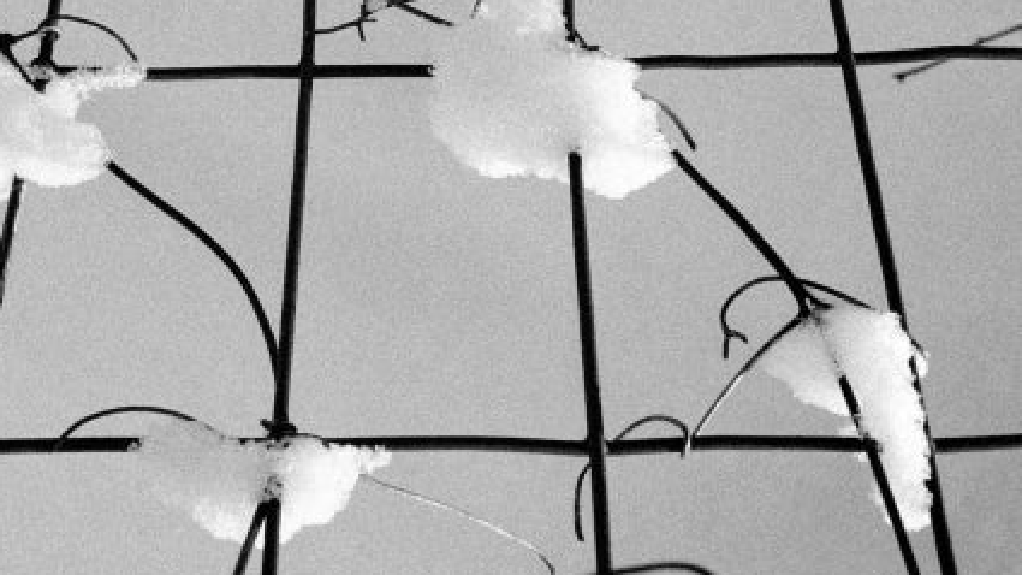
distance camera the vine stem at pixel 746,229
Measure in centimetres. approx. 76.5 cm
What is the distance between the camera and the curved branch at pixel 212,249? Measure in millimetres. approx. 770 mm
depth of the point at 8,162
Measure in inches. approx. 31.3 in
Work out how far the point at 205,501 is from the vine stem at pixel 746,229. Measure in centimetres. approx. 23.1 cm
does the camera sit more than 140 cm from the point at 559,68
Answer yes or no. no
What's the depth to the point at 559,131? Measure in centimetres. approx. 76.6 cm
